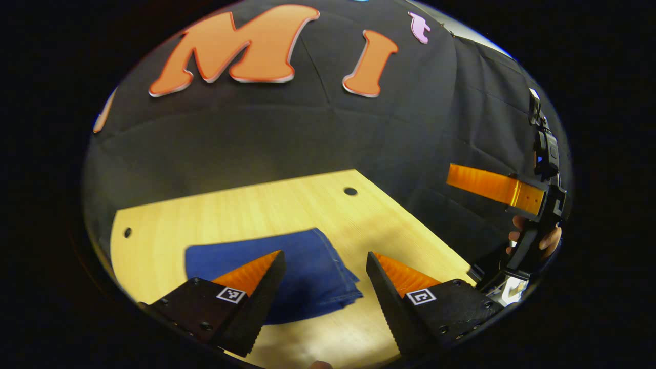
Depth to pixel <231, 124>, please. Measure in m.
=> Pixel <231, 124> appears at a camera distance of 0.368m.
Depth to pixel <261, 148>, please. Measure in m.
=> Pixel <261, 148> appears at a camera distance of 0.484m.
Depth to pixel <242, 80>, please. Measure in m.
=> Pixel <242, 80> appears at a camera distance of 0.279m.
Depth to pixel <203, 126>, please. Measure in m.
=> Pixel <203, 126> appears at a camera distance of 0.323m.
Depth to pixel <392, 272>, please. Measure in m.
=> Pixel <392, 272> appears at a camera distance of 0.097m.
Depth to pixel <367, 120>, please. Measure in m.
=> Pixel <367, 120> appears at a camera distance of 0.495m.
